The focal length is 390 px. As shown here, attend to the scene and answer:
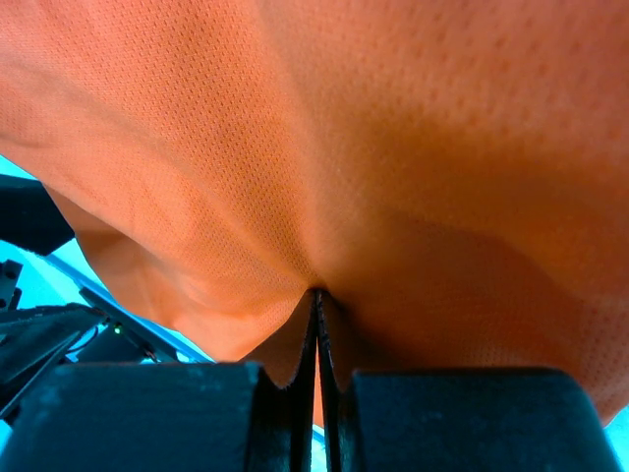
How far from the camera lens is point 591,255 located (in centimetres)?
7.4

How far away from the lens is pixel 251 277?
0.152 meters

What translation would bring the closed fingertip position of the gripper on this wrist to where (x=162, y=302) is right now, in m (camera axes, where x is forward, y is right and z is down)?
(0.072, -0.090, 0.017)

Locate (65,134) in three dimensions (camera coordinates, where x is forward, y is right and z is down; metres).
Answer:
(0.135, -0.091, -0.038)

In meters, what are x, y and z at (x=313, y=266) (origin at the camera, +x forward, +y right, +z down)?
(0.130, -0.003, 0.008)

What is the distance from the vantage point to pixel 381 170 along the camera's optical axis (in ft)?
0.282

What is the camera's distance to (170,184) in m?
0.131

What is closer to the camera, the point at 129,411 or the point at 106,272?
the point at 129,411

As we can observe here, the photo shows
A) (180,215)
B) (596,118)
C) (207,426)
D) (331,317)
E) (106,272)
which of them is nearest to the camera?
(207,426)

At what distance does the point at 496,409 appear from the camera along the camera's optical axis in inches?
1.24

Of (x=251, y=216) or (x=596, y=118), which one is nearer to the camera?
(x=596, y=118)

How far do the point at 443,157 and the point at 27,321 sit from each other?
171 millimetres

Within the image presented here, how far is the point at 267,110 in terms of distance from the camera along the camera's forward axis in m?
0.096

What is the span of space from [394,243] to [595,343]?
0.049 meters

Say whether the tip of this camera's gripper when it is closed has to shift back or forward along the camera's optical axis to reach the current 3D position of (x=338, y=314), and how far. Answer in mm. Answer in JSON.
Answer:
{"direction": "back", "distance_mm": 34}

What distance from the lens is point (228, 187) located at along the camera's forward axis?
0.116m

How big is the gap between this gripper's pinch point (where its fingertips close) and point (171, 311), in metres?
0.117

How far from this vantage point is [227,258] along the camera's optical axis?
14.6 centimetres

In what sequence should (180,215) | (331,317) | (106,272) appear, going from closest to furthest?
(331,317) → (180,215) → (106,272)

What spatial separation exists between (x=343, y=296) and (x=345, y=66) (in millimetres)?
74

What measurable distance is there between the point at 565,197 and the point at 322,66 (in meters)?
0.052

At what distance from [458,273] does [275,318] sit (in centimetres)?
9.4

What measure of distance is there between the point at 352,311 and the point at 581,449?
100 millimetres

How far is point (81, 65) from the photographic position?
10.3cm

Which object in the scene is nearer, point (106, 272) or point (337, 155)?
point (337, 155)

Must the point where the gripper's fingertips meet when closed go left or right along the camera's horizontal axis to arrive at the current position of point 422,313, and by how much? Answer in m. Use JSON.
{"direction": "right", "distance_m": 0.030}

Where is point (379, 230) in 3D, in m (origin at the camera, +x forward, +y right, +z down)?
(0.097, 0.014, -0.003)
